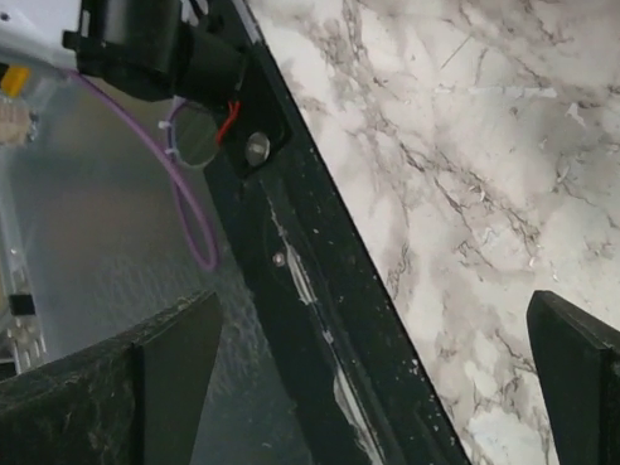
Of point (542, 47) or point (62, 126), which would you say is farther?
point (62, 126)

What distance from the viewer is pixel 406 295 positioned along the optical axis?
0.38 meters

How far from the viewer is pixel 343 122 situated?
437 mm

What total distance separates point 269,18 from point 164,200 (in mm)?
216

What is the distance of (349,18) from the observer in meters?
0.44

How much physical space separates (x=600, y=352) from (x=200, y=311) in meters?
0.09

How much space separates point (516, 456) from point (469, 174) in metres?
0.18

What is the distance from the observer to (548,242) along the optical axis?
31.4 centimetres

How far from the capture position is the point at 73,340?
71.3 cm

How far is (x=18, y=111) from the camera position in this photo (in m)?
0.81

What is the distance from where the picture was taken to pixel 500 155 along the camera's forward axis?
1.116 feet

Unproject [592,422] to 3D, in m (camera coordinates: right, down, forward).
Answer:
(0.053, 0.036, 0.095)

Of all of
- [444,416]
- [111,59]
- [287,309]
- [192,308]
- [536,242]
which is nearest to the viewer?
[192,308]

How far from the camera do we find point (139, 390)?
0.350ft

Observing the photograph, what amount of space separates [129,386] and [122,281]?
1.866 ft

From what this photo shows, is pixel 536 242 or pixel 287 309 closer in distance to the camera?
pixel 536 242

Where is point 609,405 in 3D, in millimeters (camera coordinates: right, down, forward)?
(51, 30, 87)

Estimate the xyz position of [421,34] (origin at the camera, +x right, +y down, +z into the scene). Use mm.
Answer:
(82, -144, 390)

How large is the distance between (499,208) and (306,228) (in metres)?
0.17

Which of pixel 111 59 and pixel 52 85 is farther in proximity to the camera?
pixel 52 85

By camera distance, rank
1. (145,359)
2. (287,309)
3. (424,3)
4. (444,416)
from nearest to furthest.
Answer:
1. (145,359)
2. (444,416)
3. (424,3)
4. (287,309)

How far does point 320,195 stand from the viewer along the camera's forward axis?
0.45 m

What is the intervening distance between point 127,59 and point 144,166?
0.22 m
